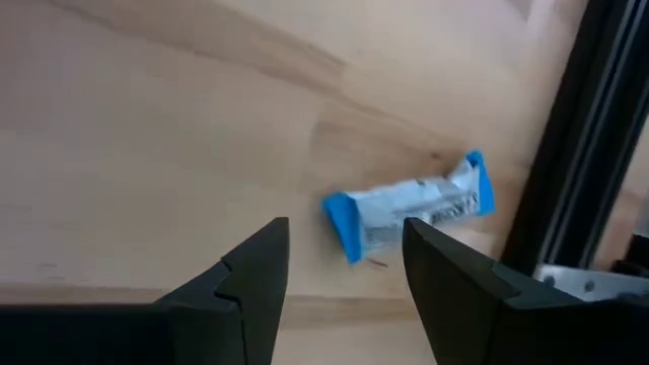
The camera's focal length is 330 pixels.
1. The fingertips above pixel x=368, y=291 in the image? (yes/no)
Yes.
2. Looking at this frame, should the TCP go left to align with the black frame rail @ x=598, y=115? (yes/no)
No.
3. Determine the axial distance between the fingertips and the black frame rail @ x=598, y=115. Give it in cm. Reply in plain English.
Measured along the approach axis, the fingertips are short of the black frame rail @ x=598, y=115 by 11.4 centimetres.
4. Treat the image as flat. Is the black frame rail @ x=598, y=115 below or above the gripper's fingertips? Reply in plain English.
The black frame rail @ x=598, y=115 appears above the gripper's fingertips in the image.
